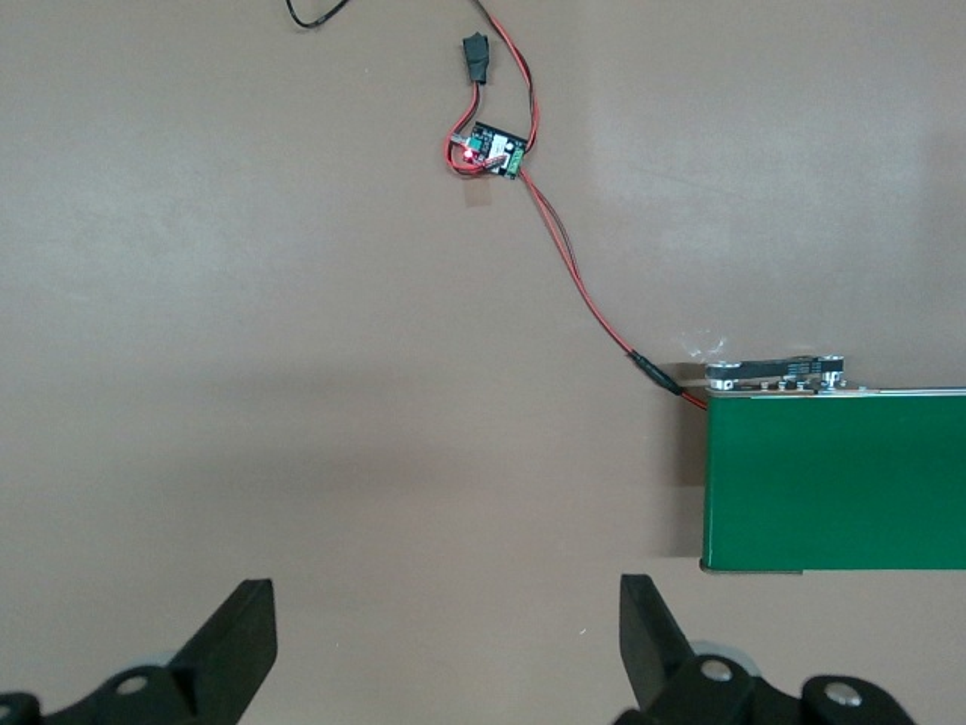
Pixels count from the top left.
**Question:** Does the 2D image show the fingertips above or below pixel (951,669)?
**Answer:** Above

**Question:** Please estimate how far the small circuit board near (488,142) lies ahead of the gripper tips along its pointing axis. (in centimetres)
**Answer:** 36.3 centimeters

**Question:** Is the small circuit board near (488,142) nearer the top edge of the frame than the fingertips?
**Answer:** Yes

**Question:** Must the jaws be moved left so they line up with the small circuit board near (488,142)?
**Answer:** No

